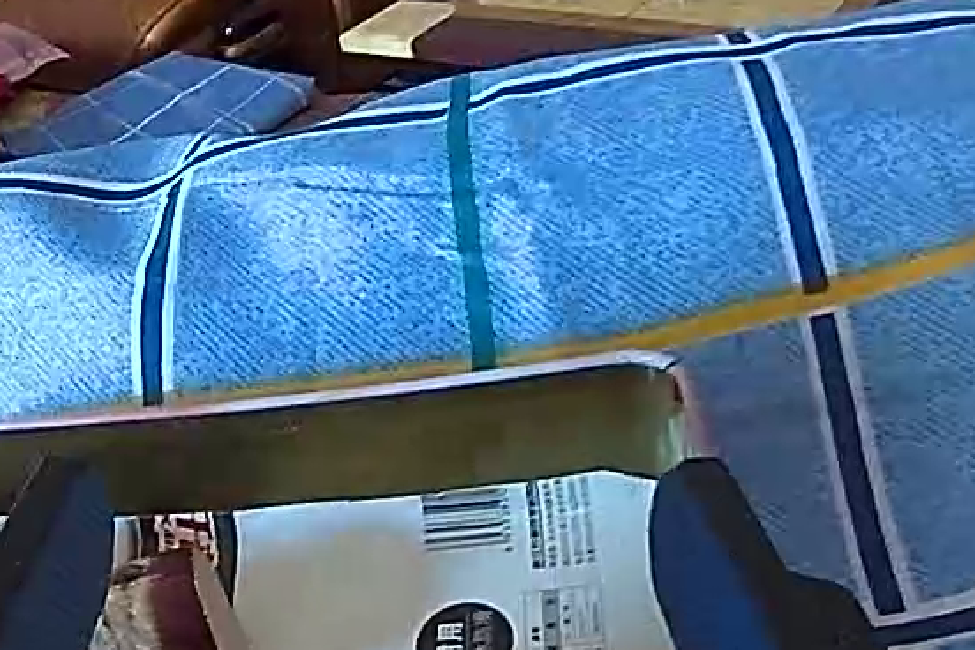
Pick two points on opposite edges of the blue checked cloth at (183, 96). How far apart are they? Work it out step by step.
Real size ≈ 35.5 cm
Endpoints: (55, 109), (312, 84)
Size in pixels = √((312 − 55)² + (109 − 84)²) = 258 px
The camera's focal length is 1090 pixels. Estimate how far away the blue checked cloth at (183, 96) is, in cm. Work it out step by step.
Distance = focal length × real size / size in pixels = 1090 × 35.5 / 258 = 150.0 cm
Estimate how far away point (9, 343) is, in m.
0.27
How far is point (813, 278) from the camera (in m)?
0.23
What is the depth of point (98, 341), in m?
0.26
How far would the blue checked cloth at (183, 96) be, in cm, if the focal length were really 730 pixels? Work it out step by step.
Distance = focal length × real size / size in pixels = 730 × 35.5 / 258 = 100.4 cm
